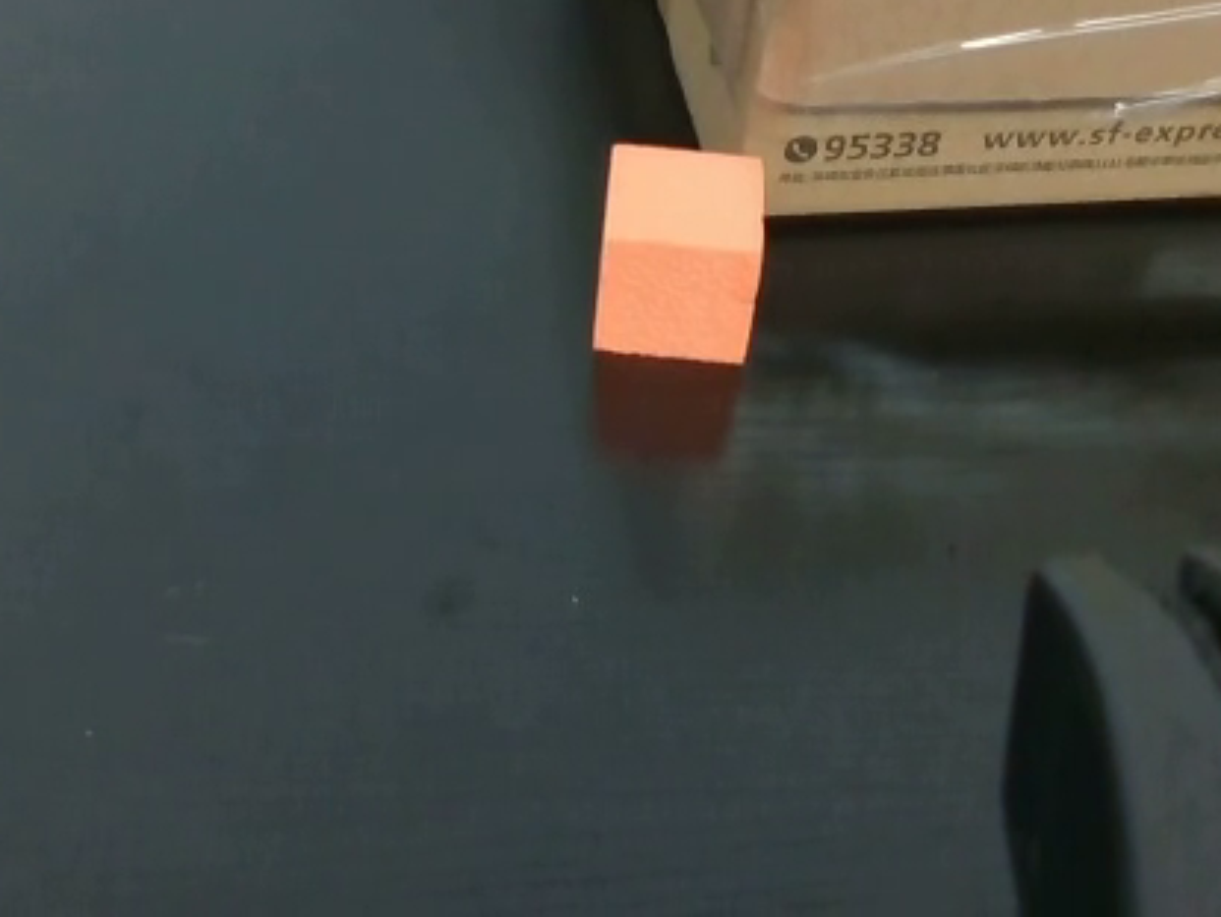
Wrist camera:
### Can I get the width of the orange cube at (679, 255)?
A: 7.9 cm B: 3.7 cm
B

### What is the depth value of the orange cube at (679, 255)?
A: 68.8 cm B: 115.4 cm C: 41.0 cm
C

